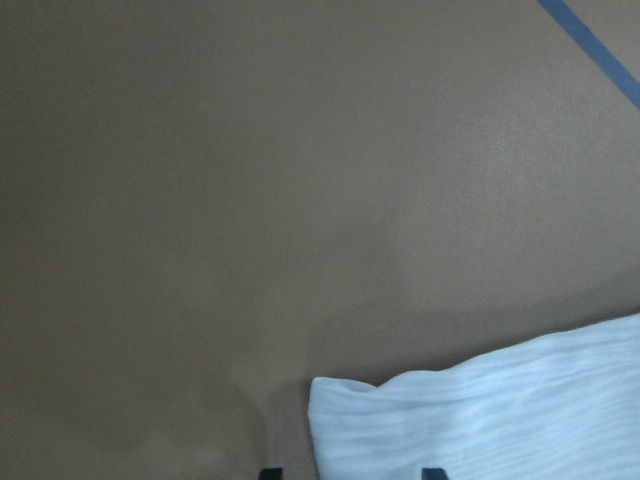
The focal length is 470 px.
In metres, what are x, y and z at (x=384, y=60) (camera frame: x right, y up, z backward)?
(0.025, 0.070, -0.180)

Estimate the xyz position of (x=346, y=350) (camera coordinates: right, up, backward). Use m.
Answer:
(0.010, -0.040, -0.171)

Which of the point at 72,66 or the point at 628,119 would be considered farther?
the point at 628,119

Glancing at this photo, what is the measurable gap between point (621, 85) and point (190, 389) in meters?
0.222

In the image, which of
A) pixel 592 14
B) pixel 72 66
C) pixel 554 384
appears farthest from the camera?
pixel 592 14

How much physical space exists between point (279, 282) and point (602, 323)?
0.437 ft

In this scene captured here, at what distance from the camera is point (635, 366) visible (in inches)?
7.58

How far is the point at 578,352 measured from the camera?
0.185 meters

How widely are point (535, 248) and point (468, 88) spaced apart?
0.071 m

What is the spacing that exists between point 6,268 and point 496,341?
177 millimetres

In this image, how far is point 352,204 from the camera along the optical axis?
0.570ft

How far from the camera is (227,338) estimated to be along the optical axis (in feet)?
0.526

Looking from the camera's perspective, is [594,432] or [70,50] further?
[594,432]

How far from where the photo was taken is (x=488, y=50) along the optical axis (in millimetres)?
191

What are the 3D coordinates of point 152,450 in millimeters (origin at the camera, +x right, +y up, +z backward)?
(-55, -68, -153)

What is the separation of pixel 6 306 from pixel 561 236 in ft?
0.682

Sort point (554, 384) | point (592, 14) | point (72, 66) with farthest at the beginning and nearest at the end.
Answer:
point (592, 14), point (554, 384), point (72, 66)

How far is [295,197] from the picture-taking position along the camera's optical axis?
16.9cm

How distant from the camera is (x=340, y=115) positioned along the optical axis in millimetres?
174

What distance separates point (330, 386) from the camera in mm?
159

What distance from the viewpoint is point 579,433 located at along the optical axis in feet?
0.617

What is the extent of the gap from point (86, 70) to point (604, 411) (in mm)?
235

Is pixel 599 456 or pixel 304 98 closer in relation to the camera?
pixel 304 98
